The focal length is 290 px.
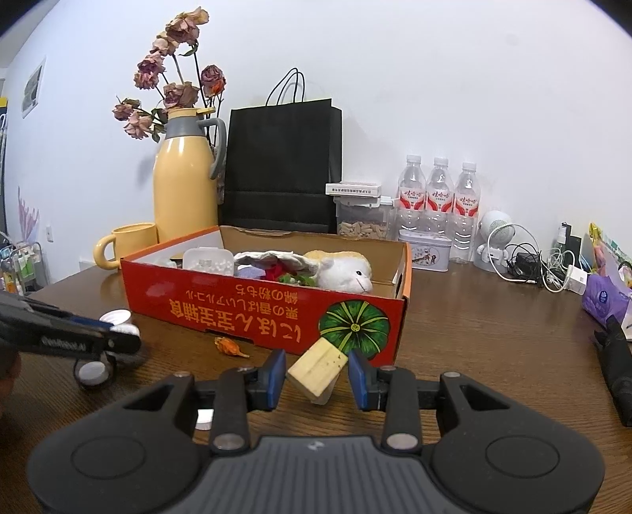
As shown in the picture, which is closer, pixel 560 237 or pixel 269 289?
pixel 269 289

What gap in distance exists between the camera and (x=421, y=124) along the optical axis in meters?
0.60

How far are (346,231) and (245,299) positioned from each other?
0.36 meters

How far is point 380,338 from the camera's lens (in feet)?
0.76

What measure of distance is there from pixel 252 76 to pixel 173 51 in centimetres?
23.2

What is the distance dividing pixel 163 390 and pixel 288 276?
21.2 centimetres

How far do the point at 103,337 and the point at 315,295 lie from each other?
16.8cm

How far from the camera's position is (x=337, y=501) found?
0.119 ft

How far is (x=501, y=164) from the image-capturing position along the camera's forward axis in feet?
1.87

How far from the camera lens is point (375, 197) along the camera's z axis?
0.53 m

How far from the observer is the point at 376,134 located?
25.35 inches

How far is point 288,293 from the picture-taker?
0.801ft

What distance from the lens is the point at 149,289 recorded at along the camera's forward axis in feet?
0.98

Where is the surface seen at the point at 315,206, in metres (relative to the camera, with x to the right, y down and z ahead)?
(-0.002, -0.104, 0.603)

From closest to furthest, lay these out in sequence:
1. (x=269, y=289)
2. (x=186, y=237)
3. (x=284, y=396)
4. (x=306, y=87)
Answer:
(x=284, y=396) → (x=269, y=289) → (x=186, y=237) → (x=306, y=87)

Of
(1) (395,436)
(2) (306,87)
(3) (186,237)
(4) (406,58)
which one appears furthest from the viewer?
(2) (306,87)

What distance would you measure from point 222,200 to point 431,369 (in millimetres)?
593

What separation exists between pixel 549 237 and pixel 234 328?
0.73 metres

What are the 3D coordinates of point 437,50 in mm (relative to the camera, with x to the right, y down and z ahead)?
(287, -508, 539)

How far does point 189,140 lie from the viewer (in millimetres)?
523

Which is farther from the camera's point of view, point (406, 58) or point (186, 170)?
point (406, 58)

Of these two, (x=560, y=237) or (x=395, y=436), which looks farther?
(x=560, y=237)

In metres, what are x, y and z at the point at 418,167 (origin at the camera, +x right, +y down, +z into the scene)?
(0.224, -0.201, 0.608)
